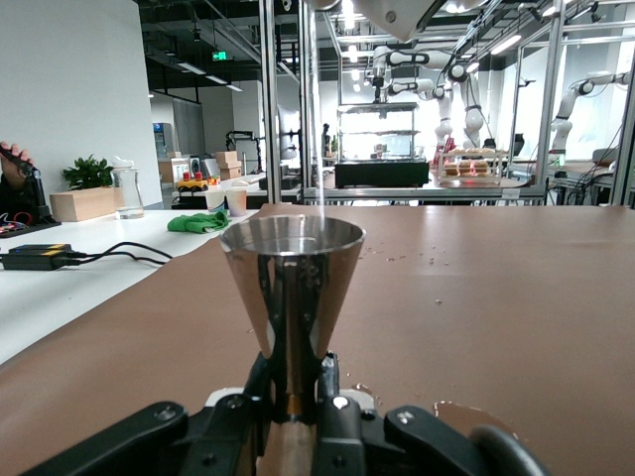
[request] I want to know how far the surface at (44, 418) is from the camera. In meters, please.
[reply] 0.311 meters
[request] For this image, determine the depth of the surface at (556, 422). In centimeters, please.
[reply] 29.4 centimeters
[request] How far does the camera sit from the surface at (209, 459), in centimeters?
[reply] 9.2 centimeters
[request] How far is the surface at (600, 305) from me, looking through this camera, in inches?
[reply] 19.7 inches
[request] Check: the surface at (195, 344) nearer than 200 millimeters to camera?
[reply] no
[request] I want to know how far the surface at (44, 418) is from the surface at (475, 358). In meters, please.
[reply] 0.390 meters
